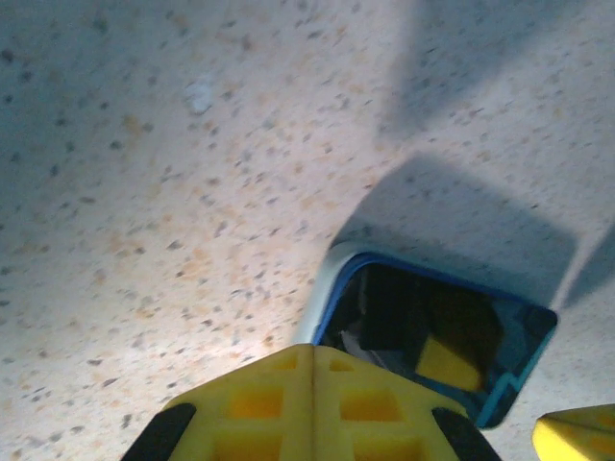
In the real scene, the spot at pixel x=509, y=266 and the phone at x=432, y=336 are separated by 0.063 m, point to point.
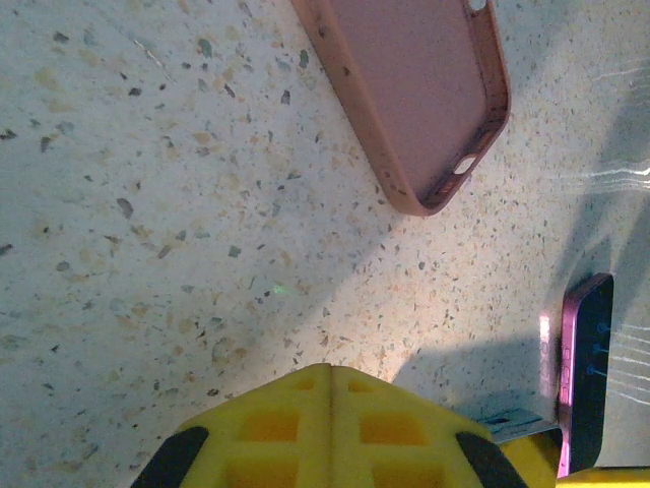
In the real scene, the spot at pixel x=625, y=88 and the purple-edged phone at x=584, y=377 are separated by 0.210 m, point to point.
